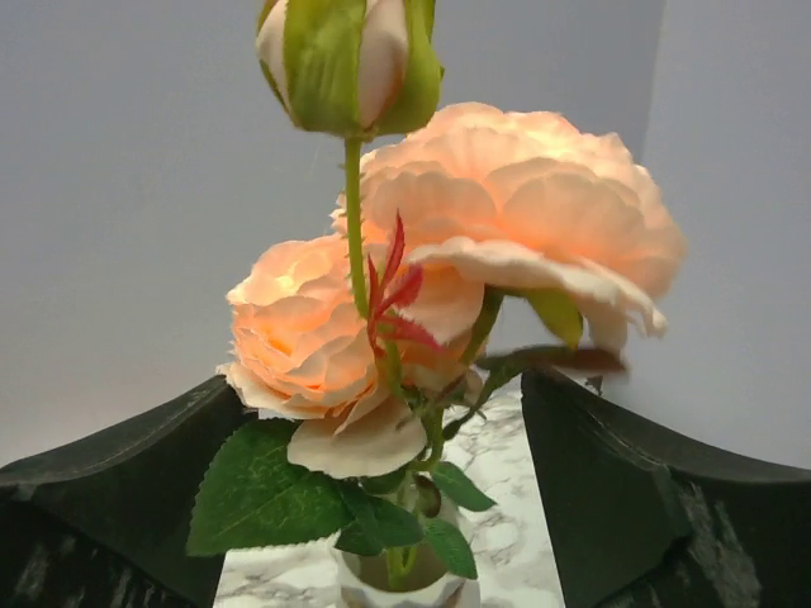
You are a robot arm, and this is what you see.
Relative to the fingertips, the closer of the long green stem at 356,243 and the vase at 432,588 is the long green stem.
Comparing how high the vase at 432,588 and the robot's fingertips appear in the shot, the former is lower.
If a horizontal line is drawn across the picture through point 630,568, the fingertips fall above it.
